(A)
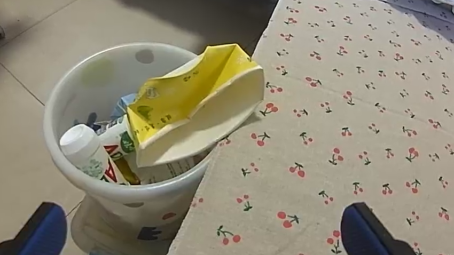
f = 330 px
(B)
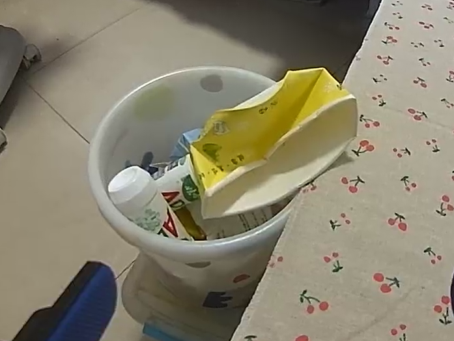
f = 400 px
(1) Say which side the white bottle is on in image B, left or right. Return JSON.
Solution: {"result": "left"}
